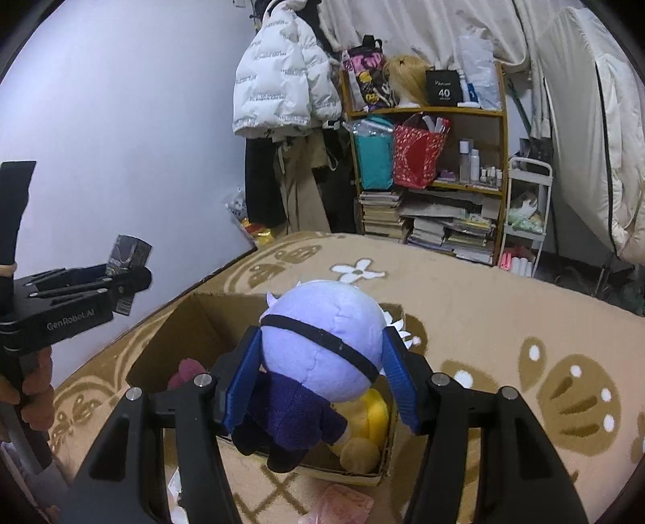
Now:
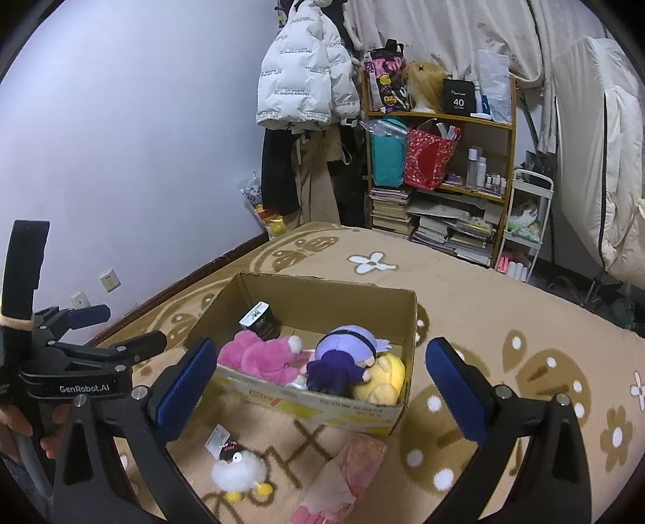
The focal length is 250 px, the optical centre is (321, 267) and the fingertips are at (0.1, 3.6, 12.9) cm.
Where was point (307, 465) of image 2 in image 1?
[278, 519]
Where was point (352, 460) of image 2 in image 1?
[328, 519]
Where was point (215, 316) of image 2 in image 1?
[164, 344]
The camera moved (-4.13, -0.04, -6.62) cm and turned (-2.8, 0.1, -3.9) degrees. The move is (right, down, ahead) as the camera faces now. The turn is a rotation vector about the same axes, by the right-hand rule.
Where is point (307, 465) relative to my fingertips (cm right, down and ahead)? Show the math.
In image 1: (278, 519)
Lens distortion: too large to triangulate
Depth ≈ 21.5 cm
Right of the camera ≈ -1.6 cm
Down from the camera ≈ 22.4 cm
Offset = (right, down, depth) − fingertips = (-1.6, 22.4, 21.5) − (0.1, 3.6, 12.9) = (-1.7, 18.8, 8.6) cm
Is that point where the fingertips would close? no
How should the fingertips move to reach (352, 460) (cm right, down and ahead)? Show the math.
In image 1: (328, 519)
Lens distortion: too large to triangulate
Depth ≈ 20.2 cm
Right of the camera ≈ 3.2 cm
Down from the camera ≈ 20.3 cm
Offset = (right, down, depth) − fingertips = (3.2, 20.3, 20.2) − (0.1, 3.6, 12.9) = (3.1, 16.7, 7.3) cm
Is that point where the fingertips would close? no
